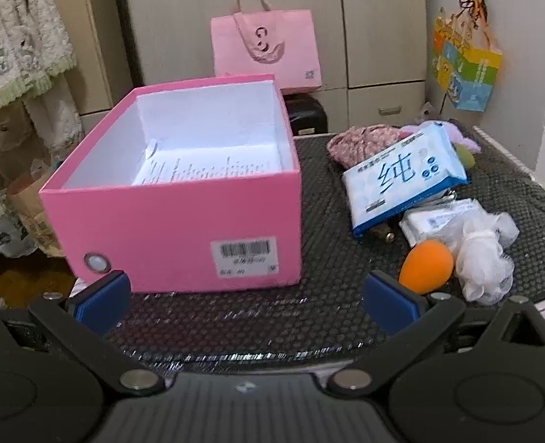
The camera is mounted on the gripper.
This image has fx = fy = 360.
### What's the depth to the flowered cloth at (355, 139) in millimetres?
444 millimetres

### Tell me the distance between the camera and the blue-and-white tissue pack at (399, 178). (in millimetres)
343 millimetres

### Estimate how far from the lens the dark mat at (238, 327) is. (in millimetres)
278 millimetres

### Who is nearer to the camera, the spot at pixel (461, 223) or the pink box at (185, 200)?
the pink box at (185, 200)

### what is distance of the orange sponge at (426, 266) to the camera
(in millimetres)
273 millimetres

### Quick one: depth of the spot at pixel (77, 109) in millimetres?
1210 millimetres

